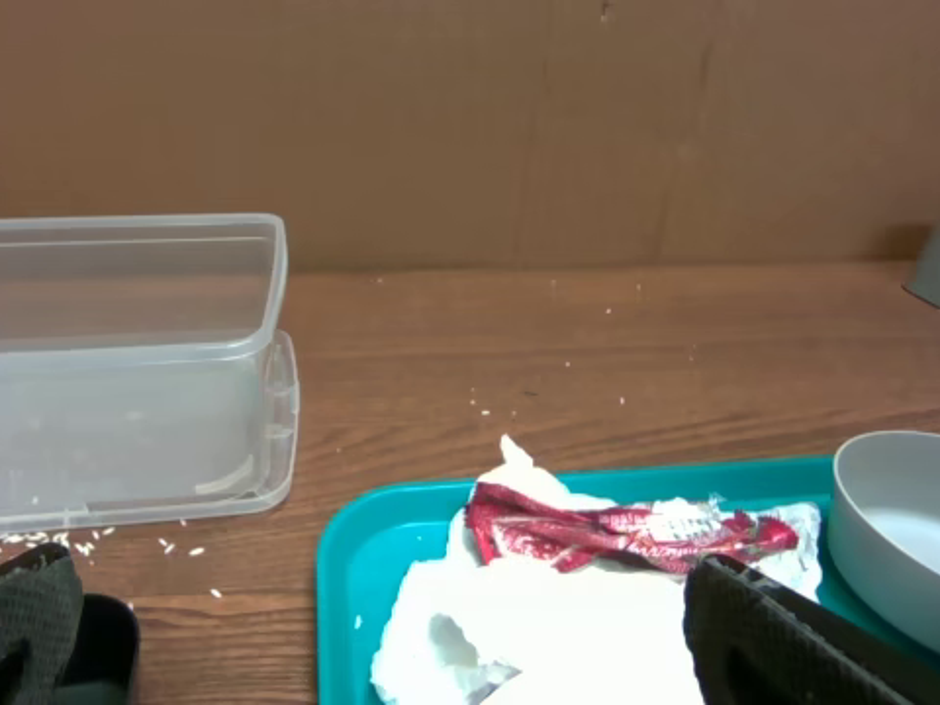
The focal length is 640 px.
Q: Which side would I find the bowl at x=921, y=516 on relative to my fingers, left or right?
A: right
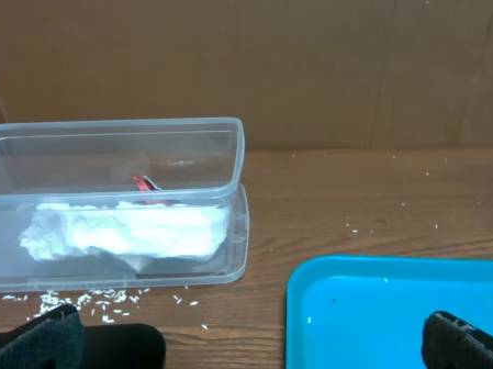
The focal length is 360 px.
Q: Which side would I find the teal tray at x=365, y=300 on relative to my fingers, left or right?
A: right
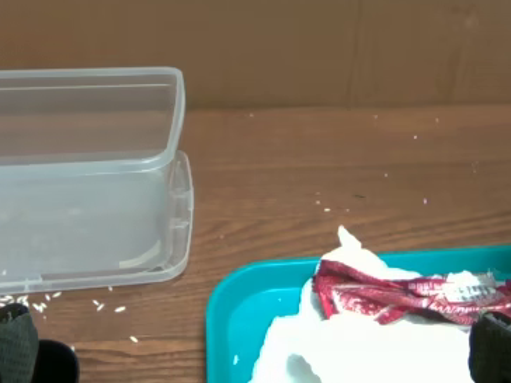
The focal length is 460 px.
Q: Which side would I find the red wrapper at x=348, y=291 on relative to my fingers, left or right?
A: right
